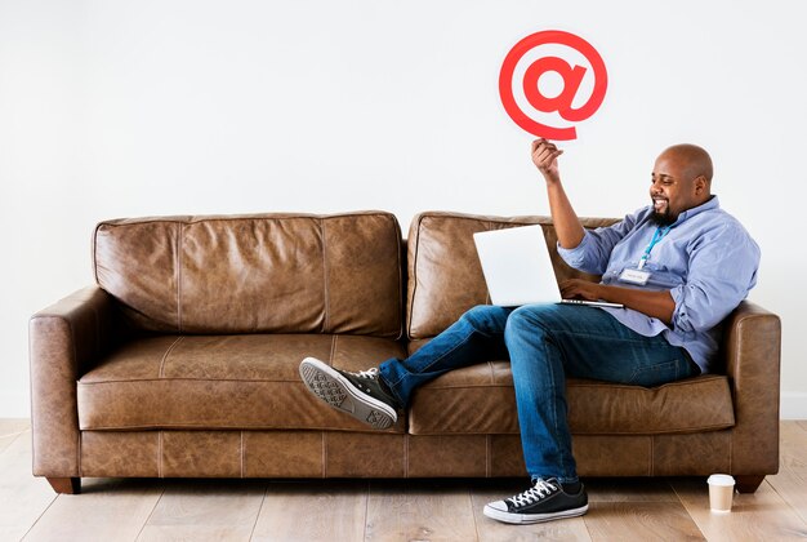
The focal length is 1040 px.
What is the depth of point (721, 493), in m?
2.93
